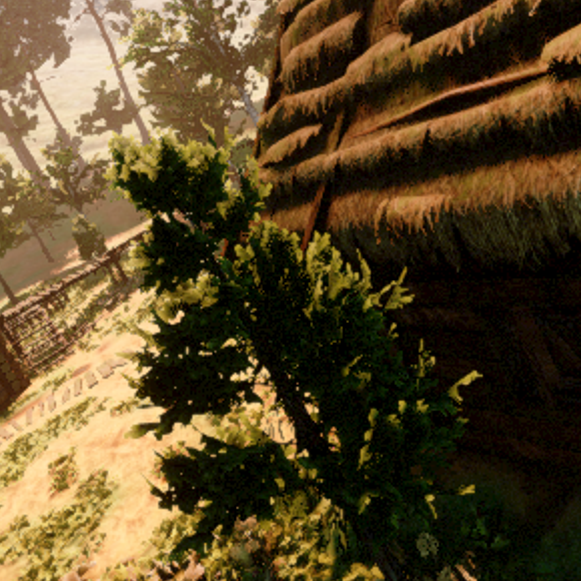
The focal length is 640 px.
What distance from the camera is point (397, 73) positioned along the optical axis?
7580 mm

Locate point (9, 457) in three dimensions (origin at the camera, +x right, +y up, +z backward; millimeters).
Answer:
(-7462, -4386, -16285)

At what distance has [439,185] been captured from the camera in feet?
22.0

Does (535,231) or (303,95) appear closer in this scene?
(535,231)

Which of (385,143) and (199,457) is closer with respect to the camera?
(199,457)

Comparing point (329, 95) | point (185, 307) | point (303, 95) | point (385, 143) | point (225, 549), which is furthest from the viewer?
point (225, 549)

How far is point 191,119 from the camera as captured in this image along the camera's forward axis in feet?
125

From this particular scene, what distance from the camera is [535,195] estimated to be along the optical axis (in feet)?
18.9

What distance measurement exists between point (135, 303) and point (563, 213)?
21.3 meters

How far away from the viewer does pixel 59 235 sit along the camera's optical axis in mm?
49921

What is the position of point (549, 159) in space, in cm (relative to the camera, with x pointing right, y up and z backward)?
(214, 114, -575)

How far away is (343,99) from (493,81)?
245cm

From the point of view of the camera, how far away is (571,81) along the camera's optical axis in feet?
18.2

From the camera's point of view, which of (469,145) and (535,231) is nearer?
(535,231)

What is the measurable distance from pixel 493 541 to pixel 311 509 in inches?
112

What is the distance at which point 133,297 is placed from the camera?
2578 centimetres

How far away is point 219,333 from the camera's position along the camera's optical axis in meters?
6.16

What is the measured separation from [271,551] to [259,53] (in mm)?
31702

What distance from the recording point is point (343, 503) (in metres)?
6.85

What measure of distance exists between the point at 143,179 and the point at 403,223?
2.76m

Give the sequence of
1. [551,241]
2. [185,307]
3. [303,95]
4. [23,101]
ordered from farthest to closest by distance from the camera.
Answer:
[23,101], [303,95], [185,307], [551,241]

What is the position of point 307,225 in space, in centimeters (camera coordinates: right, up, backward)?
(17, 84, -814)

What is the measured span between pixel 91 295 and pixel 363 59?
24.8m
